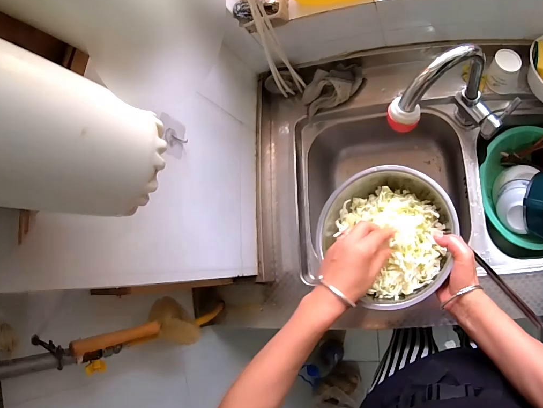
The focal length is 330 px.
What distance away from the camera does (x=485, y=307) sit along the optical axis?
1.080ft

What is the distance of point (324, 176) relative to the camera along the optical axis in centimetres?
82.8

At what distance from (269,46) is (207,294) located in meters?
0.53

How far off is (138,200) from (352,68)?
1.857ft

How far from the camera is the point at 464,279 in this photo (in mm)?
353

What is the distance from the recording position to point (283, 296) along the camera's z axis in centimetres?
67.7

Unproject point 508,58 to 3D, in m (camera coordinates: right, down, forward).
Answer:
(0.418, -0.290, 0.452)

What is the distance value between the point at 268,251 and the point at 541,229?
57.0 cm

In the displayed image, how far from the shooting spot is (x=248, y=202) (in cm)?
64.4

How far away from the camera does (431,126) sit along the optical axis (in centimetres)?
68.3

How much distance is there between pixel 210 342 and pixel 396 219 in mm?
520

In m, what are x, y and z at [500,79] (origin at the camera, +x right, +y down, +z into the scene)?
(0.419, -0.257, 0.487)

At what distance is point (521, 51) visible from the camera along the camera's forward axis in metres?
0.47

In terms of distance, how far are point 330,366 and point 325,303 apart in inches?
35.53

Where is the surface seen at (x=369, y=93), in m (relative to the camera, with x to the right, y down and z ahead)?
(0.208, -0.249, 0.683)

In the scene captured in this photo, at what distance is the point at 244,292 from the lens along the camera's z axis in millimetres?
705

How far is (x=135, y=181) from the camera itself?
21.5cm
